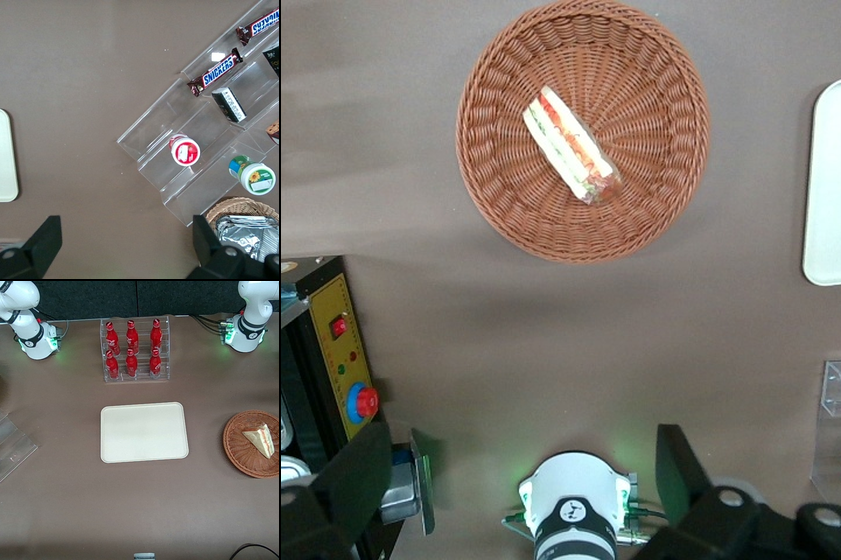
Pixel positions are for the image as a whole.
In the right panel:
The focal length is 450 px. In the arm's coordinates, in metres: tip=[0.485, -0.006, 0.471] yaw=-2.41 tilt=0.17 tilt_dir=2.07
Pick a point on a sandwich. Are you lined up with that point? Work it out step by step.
Sandwich: at (569, 146)
Going straight down, the gripper lands at: (562, 212)
Gap right in the picture ≈ 0.012 m
Gap up in the picture ≈ 0.086 m
Picture right, in the arm's axes = (cos(yaw), sin(yaw)) = (cos(-2.41), sin(-2.41)) = (-0.744, -0.668)
Picture up, in the arm's axes = (-sin(yaw), cos(yaw)) = (0.668, -0.744)
Move = gap right · picture right + gap up · picture up = 0.012 · (-0.744, -0.668) + 0.086 · (0.668, -0.744) = (0.049, -0.072) m
Target = tip + move = (0.485, -0.006) + (0.049, -0.072) = (0.534, -0.078) m
Length of the move = √(0.049² + (-0.072)²) = 0.087 m
Lined up (within 0.02 m)? 0.087 ≥ 0.02, so no
